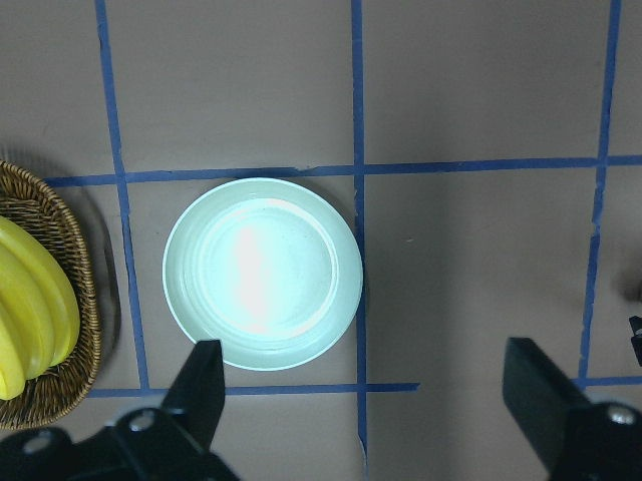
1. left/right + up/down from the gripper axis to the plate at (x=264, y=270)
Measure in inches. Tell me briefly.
It's 3.3 inches to the left and 2.4 inches down.
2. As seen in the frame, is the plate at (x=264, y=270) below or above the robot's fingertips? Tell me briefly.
The plate at (x=264, y=270) appears above the robot's fingertips in the frame.
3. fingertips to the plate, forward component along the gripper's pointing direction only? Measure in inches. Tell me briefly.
Around 12.4 inches forward.
